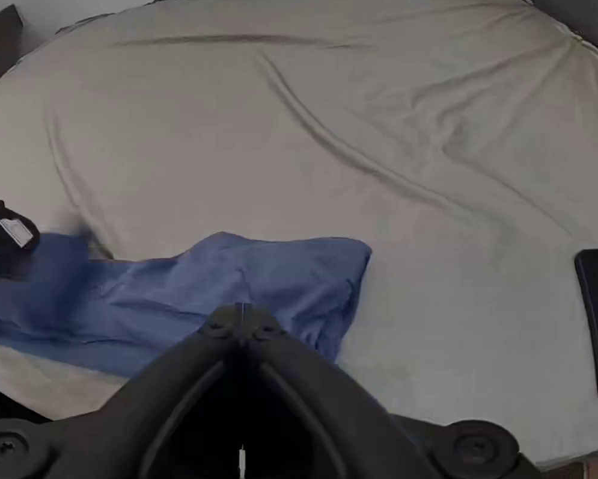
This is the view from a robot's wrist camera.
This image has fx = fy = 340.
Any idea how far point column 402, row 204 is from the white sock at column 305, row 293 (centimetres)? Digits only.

Not found

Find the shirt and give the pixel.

column 195, row 284

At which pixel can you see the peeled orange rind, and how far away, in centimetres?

Can't see any peeled orange rind

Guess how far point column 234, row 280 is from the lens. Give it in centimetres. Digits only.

26.9

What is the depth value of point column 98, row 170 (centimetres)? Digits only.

45.3

